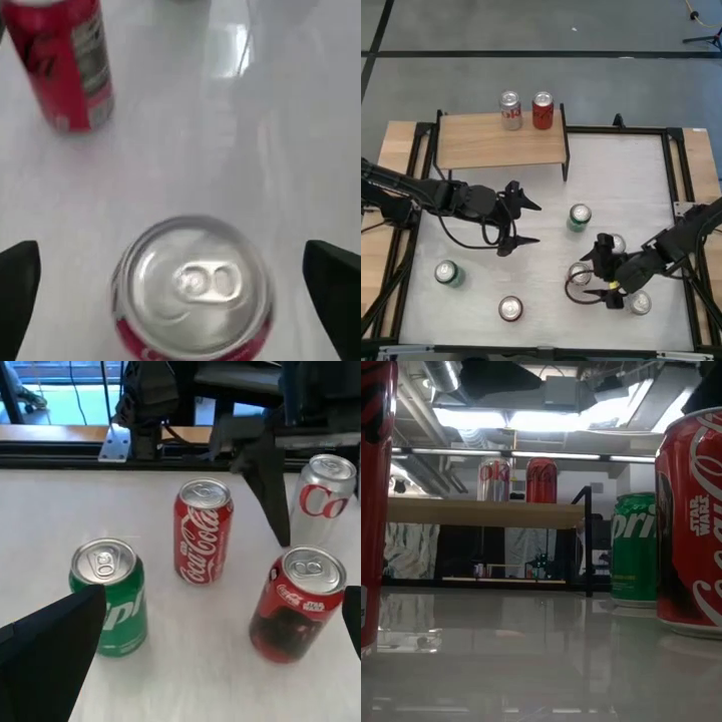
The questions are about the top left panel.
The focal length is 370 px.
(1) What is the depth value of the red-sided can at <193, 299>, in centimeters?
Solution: About 13.5 centimeters.
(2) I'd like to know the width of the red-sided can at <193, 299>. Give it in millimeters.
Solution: About 61 millimeters.
